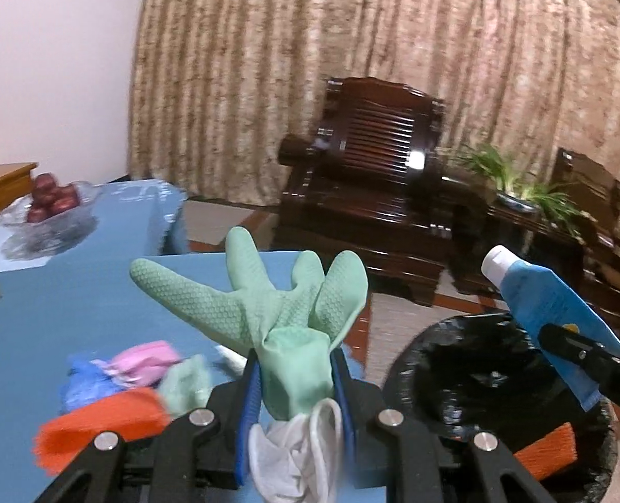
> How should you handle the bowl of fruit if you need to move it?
Hold it steady with a gentle grip and keep it level so the fruit doesn't roll out.
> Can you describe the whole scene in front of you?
A table with a blue covering holds a clear bowl of dark red fruit and some colourful crumpled items, while a green rubber glove is held up in the foreground. To the right, a blue tube with a white cap is held near a bin lined with a black bag. Behind them are dark wooden chairs, a green potted plant and a patterned curtain.
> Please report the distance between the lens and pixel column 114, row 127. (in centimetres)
Approximately 198 cm.
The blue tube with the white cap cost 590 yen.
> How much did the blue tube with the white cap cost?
The blue tube with the white cap cost 590 yen.
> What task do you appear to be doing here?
Clearing items off a table
